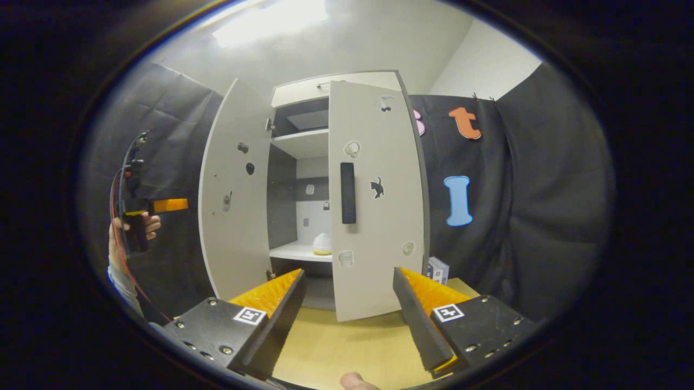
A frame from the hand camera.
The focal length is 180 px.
(1) Measure the straight-line distance from the yellow sole @ column 322, row 253 to the point at column 288, row 151. Give it in cm. Return JSON.
Solution: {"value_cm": 52.6}
(2) Depth to the yellow sole @ column 322, row 253, please. Give it in cm. Return JSON.
Solution: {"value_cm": 51.5}
(3) Tell me which of the point at column 400, row 317 and the point at column 425, row 242 sits nearer to the lens. Return JSON.
Solution: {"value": "point at column 425, row 242"}
(4) 200cm: is the point at column 439, row 229 farther than that from the camera? Return JSON.
Solution: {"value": false}
(5) Estimate the distance between the camera and the point at column 288, row 151. Give it in cm. Return JSON.
Solution: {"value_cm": 73.3}
